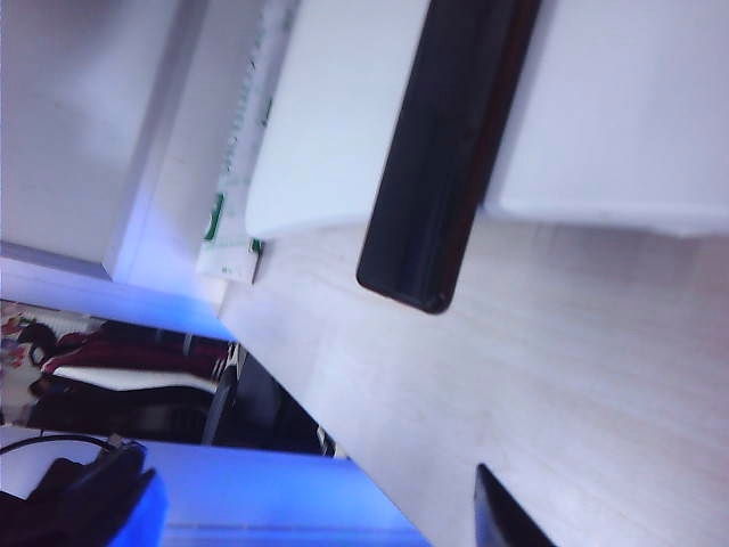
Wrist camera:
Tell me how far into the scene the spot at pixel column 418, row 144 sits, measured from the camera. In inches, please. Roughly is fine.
It's roughly 9 in from the lens.
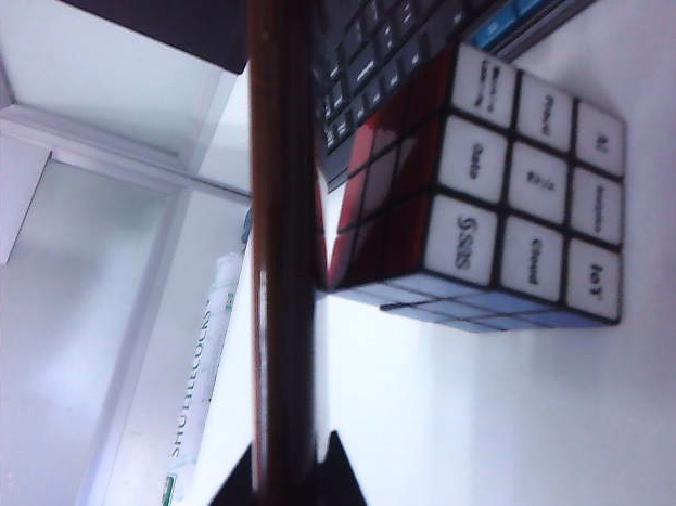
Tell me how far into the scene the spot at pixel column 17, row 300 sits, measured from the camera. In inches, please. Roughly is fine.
It's roughly 27 in from the lens.
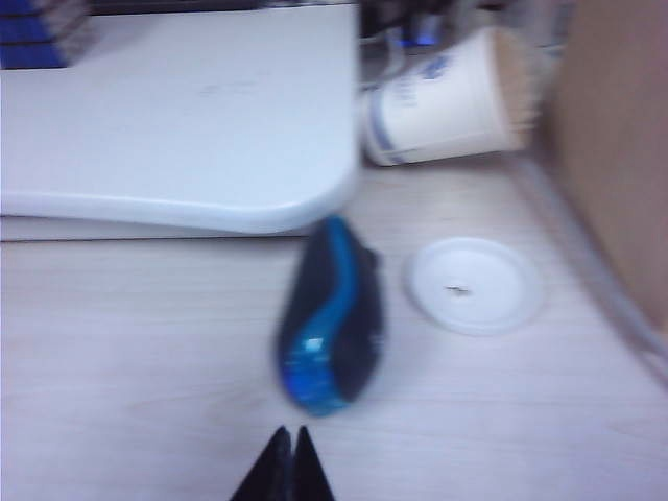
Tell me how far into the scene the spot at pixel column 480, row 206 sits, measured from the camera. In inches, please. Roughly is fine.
It's roughly 13 in from the lens.
